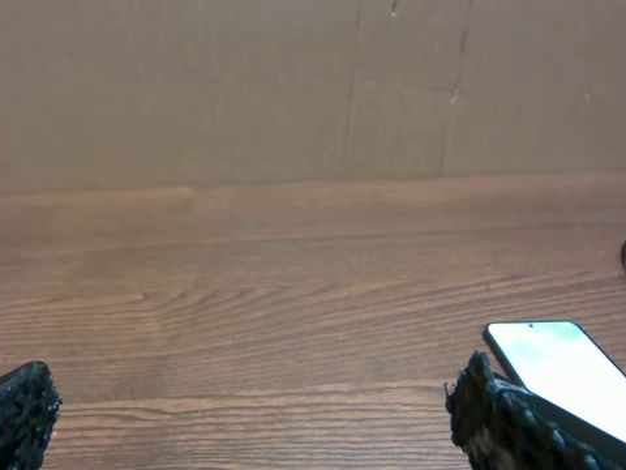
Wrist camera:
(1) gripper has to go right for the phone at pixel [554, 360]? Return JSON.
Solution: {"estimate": true}
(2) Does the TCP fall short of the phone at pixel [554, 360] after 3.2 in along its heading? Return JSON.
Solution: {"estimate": true}
